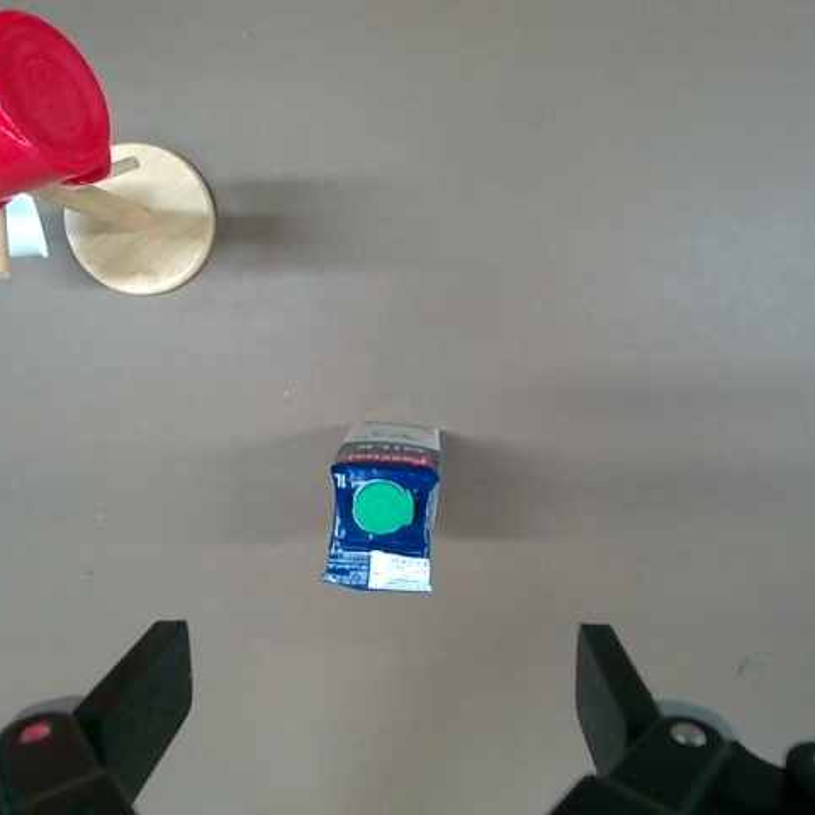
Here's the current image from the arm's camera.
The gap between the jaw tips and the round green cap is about 233 mm.
